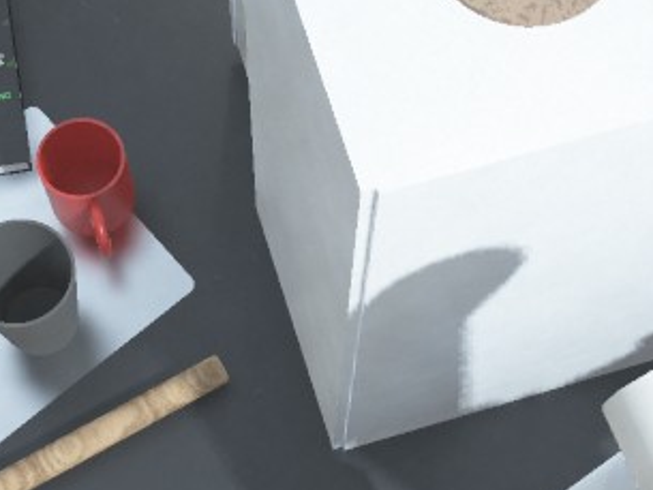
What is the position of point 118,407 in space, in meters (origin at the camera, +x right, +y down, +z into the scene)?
(-0.168, 0.131, 1.132)

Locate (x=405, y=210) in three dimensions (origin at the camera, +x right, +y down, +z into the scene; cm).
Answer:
(3.9, -1.7, 71.3)

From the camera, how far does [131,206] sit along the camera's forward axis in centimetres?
121.6

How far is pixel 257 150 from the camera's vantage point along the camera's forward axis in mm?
1086

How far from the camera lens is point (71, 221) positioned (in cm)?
118.8

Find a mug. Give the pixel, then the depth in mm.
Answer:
(86,170), 1230 mm

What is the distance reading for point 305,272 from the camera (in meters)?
1.001

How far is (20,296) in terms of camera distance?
1.184 meters

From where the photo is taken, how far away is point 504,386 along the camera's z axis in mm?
1108

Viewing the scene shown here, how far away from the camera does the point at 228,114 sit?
4.129 feet

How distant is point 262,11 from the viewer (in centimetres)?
85.3
